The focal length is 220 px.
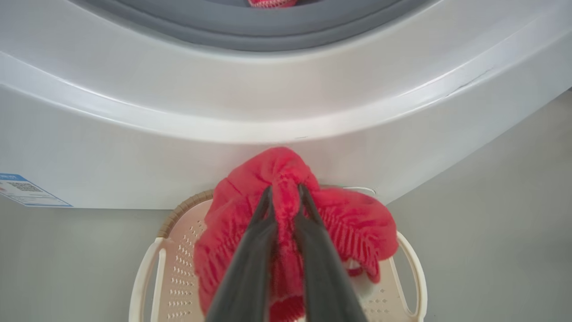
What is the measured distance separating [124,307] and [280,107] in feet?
1.138

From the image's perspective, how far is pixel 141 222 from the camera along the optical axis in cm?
33.9

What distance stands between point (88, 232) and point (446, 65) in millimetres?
487

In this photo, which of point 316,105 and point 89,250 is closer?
point 316,105

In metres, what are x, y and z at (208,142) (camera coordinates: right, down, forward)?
(-0.070, -0.012, 0.195)

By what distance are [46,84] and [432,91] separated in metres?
0.286

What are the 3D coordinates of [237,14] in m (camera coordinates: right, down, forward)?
(-0.031, -0.090, 0.135)

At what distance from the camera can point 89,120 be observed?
0.160m

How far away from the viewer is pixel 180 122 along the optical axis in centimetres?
18.5

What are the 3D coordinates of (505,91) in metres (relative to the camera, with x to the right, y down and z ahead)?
(0.181, -0.053, 0.169)

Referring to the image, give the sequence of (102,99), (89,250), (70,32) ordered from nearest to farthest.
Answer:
1. (70,32)
2. (102,99)
3. (89,250)

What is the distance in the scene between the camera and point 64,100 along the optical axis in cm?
15.1

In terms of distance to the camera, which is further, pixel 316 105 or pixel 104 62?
pixel 316 105

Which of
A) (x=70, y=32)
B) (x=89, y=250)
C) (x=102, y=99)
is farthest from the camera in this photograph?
(x=89, y=250)

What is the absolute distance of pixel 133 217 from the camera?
1.120 feet

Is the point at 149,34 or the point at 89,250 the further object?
the point at 89,250

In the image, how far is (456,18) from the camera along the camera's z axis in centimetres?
13.3

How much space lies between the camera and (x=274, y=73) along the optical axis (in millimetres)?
160

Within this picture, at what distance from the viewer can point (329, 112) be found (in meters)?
0.197

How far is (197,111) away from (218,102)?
0.070 feet

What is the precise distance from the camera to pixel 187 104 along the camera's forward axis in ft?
0.573

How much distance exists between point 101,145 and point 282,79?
16.5 cm

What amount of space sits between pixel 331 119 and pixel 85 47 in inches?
7.27
